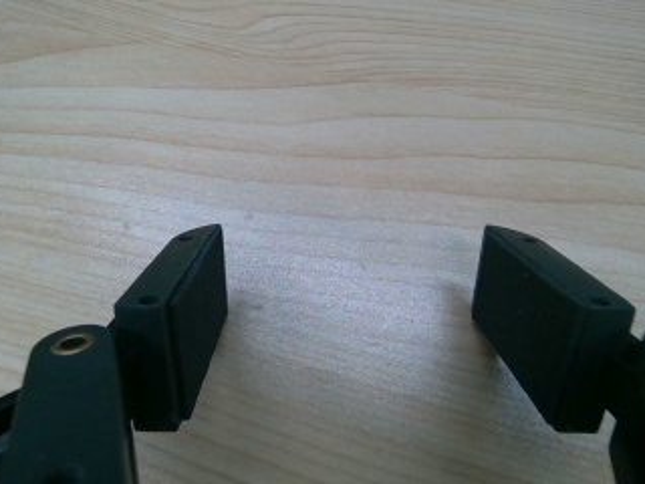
Distance of the point at (323, 150) from the lens?
(A) 12.9 cm
(B) 3.5 cm
(C) 25.0 cm
(D) 6.7 cm

(A)

Estimate the distance from the camera to the point at (402, 160).
(A) 107.9 cm
(B) 12.8 cm
(C) 53.0 cm
(D) 26.0 cm

(B)

How far is the point at (402, 126) from me, looking through this camera?
(A) 13.5 cm
(B) 38.3 cm
(C) 22.7 cm

(A)

How much more distant than the point at (363, 283) is the point at (619, 87)?
(A) 2.5 cm
(B) 3.6 cm

(B)

Range to the point at (353, 259)?
(A) 20.3 cm
(B) 6.2 cm
(C) 11.2 cm

(C)

quick q: the point at (504, 21) under 20 cm from the cam?
(A) No
(B) Yes

(B)

